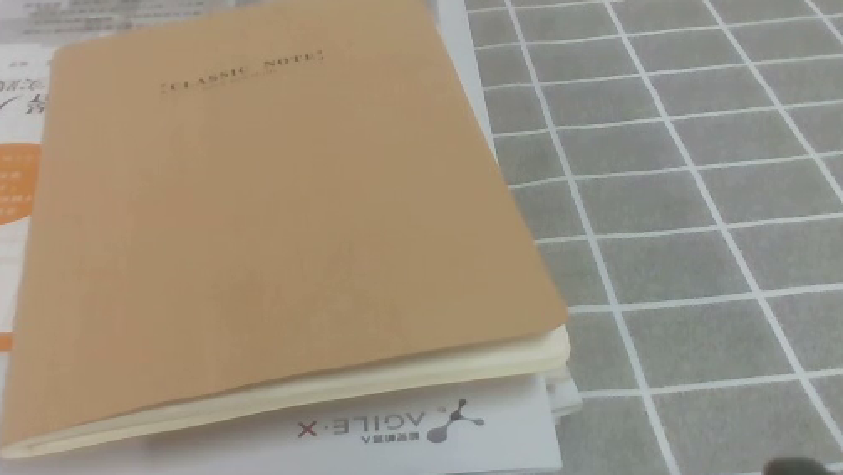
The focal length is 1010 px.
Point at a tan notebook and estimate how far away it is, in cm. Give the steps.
Pixel: (262, 203)
Endpoints: (28, 247), (499, 171)
Span in the image = sqrt((499 - 28)^2 + (247 - 171)^2) = 477 px
Actual span ≈ 13.8 cm
Depth = focal length * actual span / span in the image = 1010 * 13.8 / 477 = 29.2 cm
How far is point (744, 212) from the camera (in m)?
0.365
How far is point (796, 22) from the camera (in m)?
0.471
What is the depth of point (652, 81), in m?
0.439
